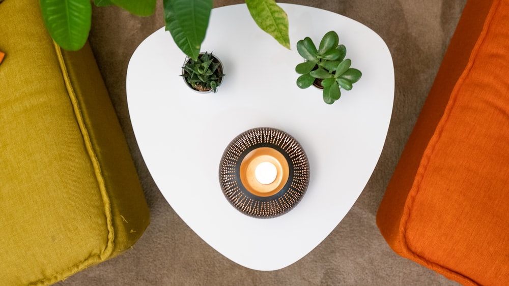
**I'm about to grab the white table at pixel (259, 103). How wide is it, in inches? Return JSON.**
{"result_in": 21.9}

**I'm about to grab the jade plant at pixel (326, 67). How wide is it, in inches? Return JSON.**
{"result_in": 5.1}

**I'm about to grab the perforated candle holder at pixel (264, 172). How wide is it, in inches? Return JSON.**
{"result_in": 7.0}

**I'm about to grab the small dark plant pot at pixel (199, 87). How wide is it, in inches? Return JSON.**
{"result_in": 3.3}

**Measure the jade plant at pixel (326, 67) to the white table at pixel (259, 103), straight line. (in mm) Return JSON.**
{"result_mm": 167}

